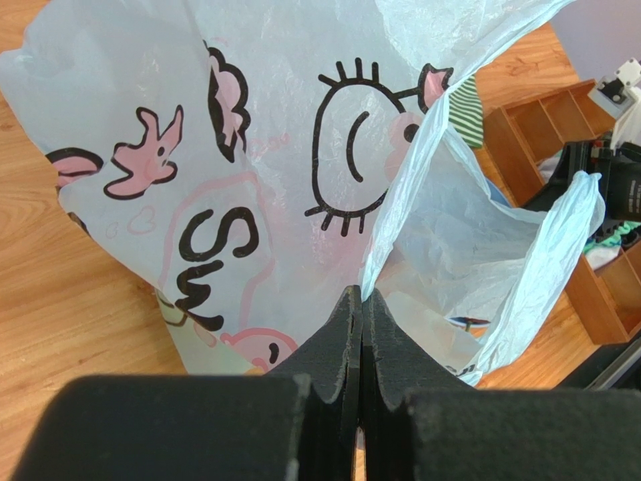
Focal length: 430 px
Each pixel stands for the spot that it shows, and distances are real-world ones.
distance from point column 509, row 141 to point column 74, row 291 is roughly 51.3 centimeters
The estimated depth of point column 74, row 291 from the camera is 35.6 centimeters.
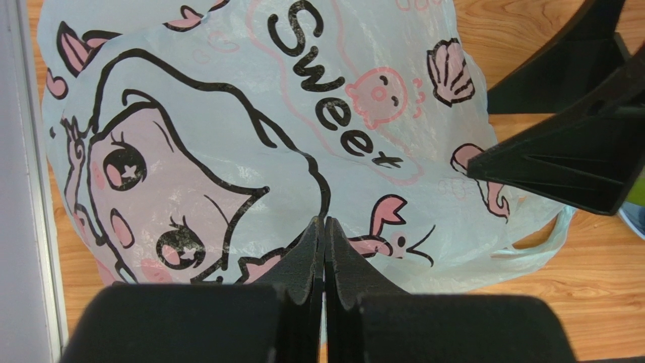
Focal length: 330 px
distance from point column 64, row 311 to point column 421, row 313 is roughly 43.4 centimeters
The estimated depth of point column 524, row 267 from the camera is 33.8 centimeters.
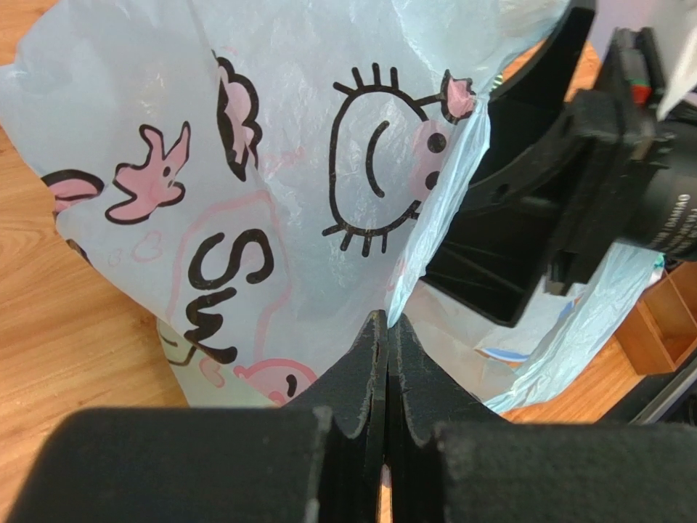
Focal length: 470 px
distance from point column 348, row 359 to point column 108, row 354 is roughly 30.9 centimeters
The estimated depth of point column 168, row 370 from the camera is 36.8 centimeters.
